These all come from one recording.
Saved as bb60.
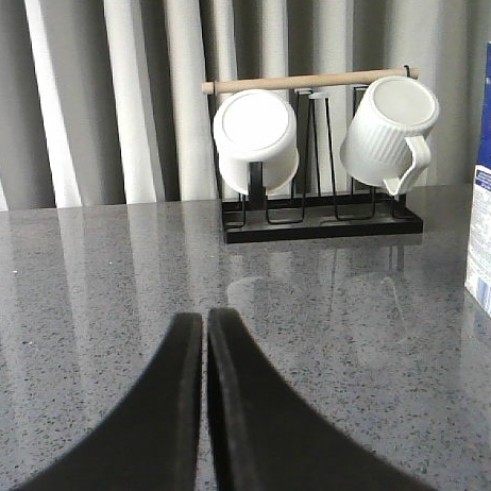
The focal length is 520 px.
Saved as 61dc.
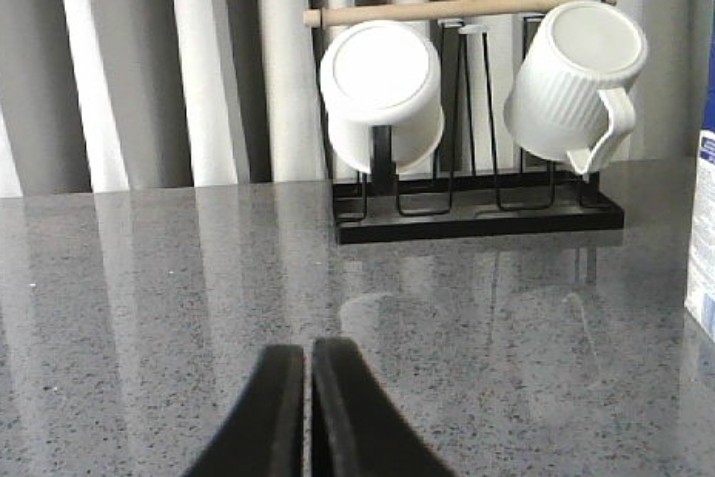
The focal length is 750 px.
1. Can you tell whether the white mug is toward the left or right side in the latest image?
right
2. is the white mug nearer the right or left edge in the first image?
right
